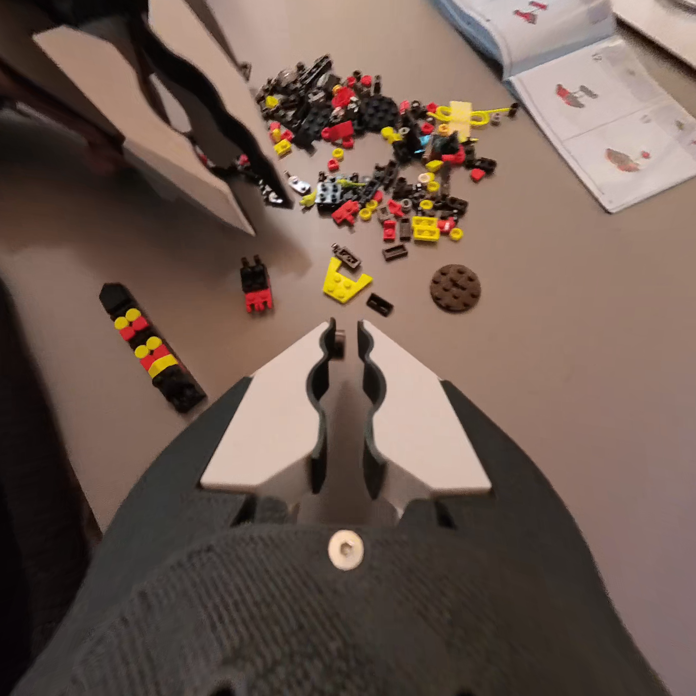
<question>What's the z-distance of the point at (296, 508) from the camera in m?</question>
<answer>0.157</answer>
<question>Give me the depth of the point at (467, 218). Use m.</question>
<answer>0.203</answer>
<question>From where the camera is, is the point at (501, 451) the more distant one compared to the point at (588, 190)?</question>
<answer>No.</answer>
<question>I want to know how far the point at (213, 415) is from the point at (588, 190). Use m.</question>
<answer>0.274</answer>
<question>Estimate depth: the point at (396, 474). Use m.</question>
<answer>0.069</answer>
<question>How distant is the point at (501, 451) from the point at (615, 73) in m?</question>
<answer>0.333</answer>
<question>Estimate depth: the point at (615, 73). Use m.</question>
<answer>0.228</answer>
